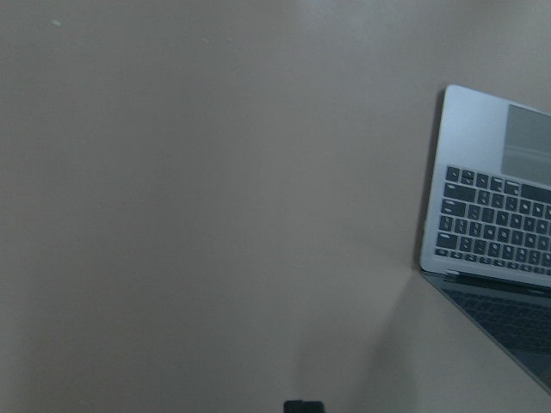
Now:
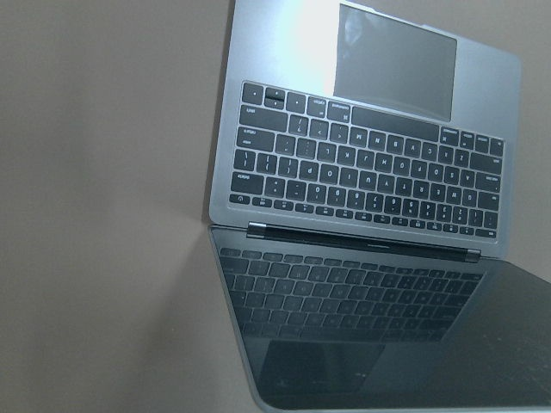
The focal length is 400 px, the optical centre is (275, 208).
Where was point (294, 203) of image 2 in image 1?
[479, 256]
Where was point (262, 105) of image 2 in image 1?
[459, 182]
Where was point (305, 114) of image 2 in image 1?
[488, 189]
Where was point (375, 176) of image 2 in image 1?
[536, 237]
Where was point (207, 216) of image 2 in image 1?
[417, 264]
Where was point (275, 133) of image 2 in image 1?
[467, 204]
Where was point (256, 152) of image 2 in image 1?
[454, 218]
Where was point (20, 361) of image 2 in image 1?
[295, 363]
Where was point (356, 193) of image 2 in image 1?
[522, 250]
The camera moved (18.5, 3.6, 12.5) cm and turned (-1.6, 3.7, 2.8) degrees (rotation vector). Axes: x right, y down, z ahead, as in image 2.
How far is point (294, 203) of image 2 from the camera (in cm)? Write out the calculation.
Same point in image 1: (479, 256)
Lens distortion: small
With the camera's turn undone = (479, 256) rotated by (1.6, -3.7, -2.8) degrees = (449, 234)
Disparity in x = 449 - 294 = 155 px
Pixels from centre = 449 - 275 = 174 px
Depth = (focal length × move right - pixels from centre × move ahead) / disparity = (400 × 18.5 - 174 × 12.5) / 155 = (7400 - 2175) / 155 = 5225 / 155 = 33.7 cm
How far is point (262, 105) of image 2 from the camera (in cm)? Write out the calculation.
Same point in image 1: (459, 182)
Lens distortion: small
With the camera's turn undone = (459, 182) rotated by (1.6, -3.7, -2.8) degrees = (427, 163)
Disparity in x = 427 - 262 = 165 px
Pixels from centre = 427 - 275 = 152 px
Depth = (focal length × move right - pixels from centre × move ahead) / disparity = (400 × 18.5 - 152 × 12.5) / 165 = (7400 - 1900) / 165 = 5500 / 165 = 33.3 cm
